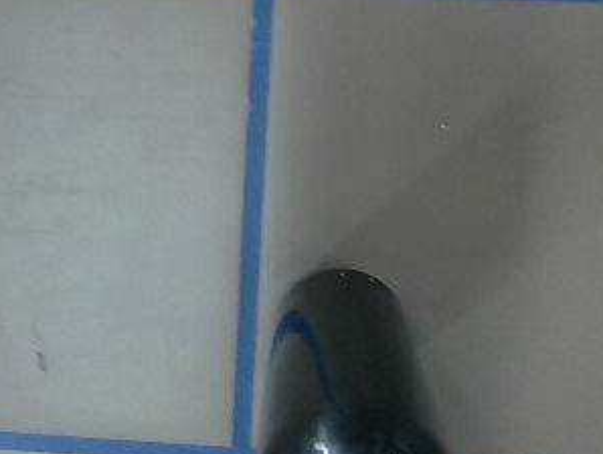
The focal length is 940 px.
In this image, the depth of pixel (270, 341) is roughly 0.470 m.
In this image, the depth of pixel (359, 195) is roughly 0.452 m.
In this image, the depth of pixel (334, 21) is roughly 0.432 m.
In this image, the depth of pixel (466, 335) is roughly 0.470 m.
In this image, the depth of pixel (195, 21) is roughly 0.431 m.
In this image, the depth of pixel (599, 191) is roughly 0.452 m.
